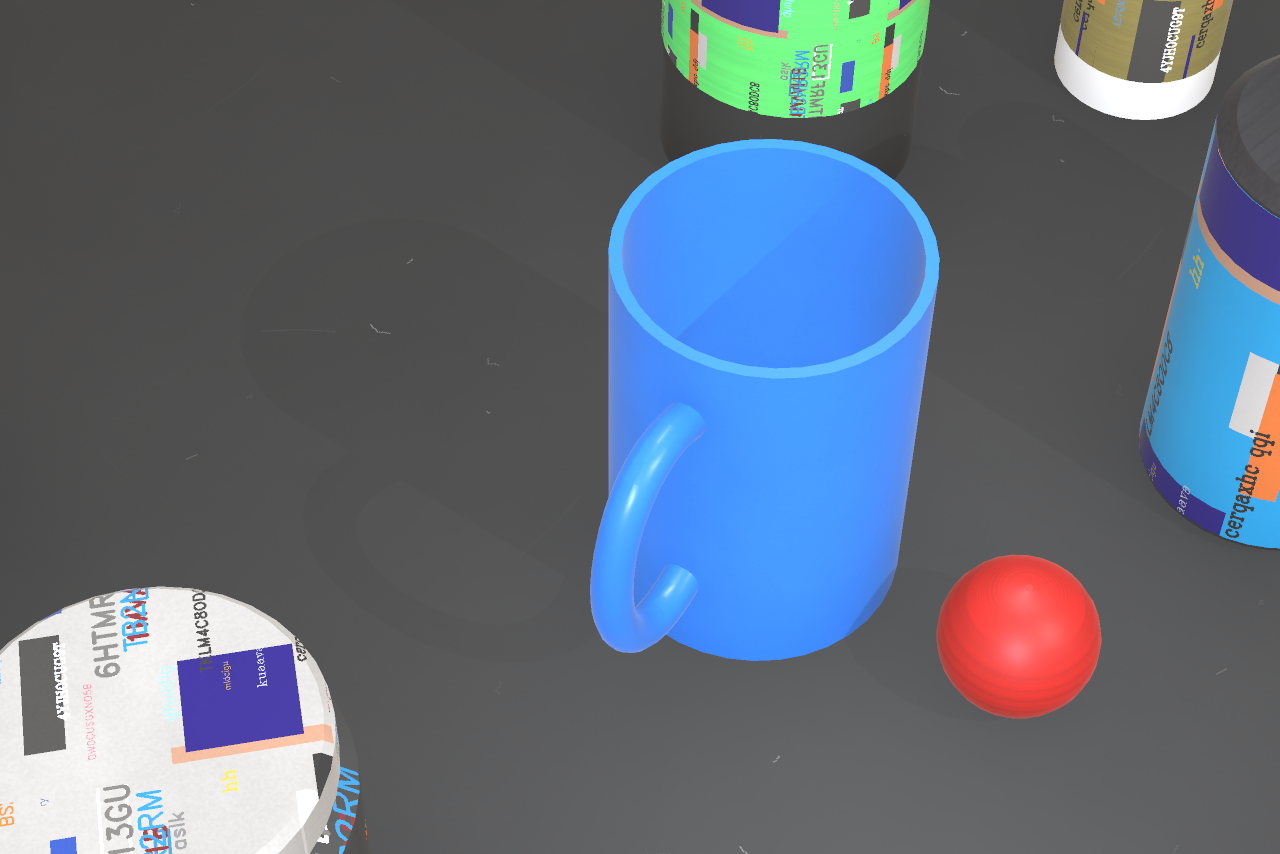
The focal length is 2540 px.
Input: Can you tell how far pixel <1243, 680> is from the camera?
Output: Its depth is about 0.637 m.
Input: From where the camera sits, does the mug located at <753, 444> lie nearer than pixel <905, 73>? Return a boolean.
Output: True
Input: how far away is the ball located at <1018, 636> from the camera in this shot
Output: It's 0.601 m away.
Input: Depth reading at pixel <73, 536>?
Output: 0.663 m from the camera.
